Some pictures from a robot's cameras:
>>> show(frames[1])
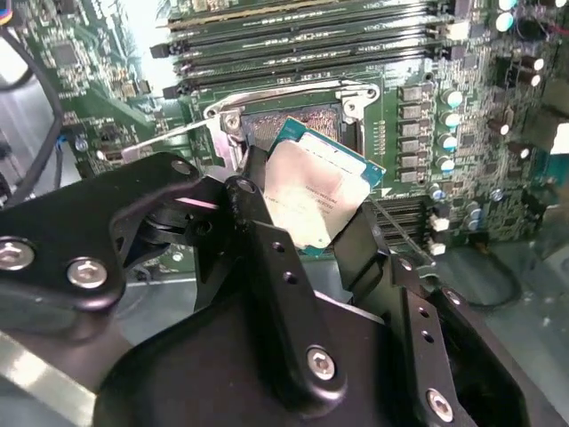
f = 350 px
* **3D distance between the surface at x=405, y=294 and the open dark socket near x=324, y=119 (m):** 0.132
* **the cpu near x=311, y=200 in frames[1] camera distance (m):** 0.149
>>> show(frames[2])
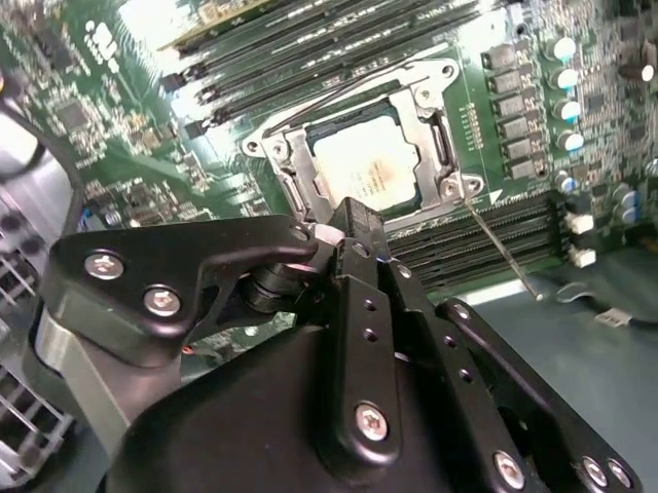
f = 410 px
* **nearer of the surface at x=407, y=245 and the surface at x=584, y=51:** surface at x=584, y=51
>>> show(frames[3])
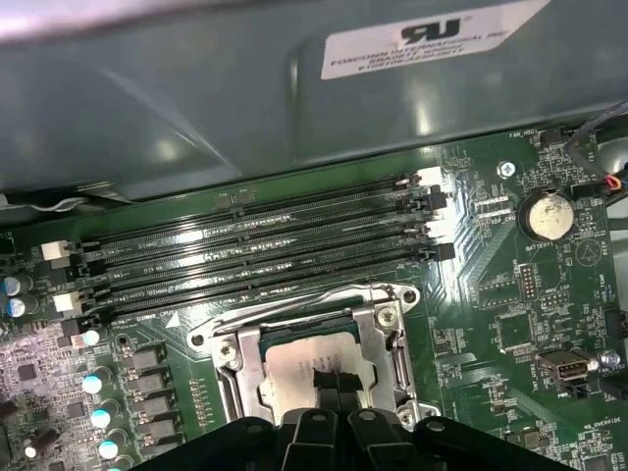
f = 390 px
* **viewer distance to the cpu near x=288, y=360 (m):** 0.165
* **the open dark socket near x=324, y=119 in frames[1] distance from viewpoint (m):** 0.208
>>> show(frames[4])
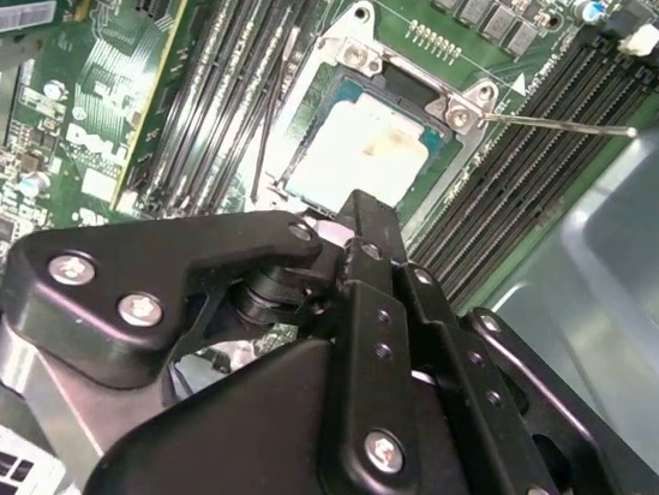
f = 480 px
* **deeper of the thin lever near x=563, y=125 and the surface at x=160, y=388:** thin lever near x=563, y=125
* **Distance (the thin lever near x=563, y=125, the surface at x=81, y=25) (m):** 0.189
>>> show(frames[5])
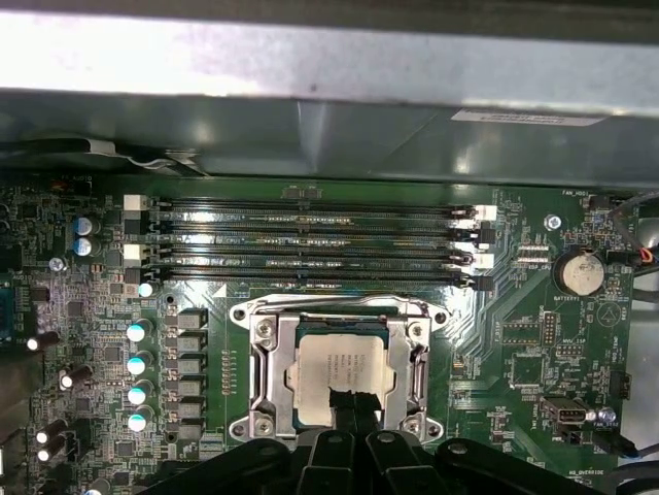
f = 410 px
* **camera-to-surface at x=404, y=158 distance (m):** 0.137
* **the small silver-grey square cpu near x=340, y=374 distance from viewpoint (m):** 0.188
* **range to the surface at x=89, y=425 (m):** 0.192
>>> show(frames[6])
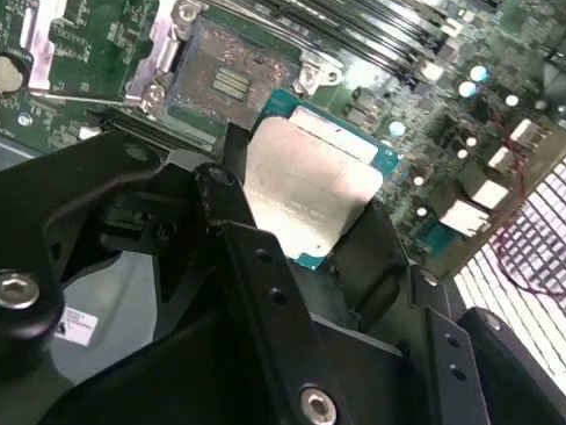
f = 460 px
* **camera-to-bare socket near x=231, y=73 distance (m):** 0.246
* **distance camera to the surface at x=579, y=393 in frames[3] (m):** 0.172
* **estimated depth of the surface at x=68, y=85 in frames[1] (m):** 0.205
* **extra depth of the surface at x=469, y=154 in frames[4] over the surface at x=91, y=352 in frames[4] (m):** 0.130
